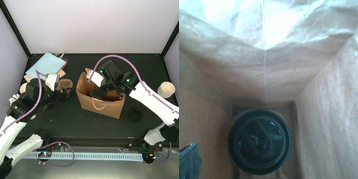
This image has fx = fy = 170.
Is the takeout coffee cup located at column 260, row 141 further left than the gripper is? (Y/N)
Y

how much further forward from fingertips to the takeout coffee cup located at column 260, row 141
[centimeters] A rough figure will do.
11 centimeters

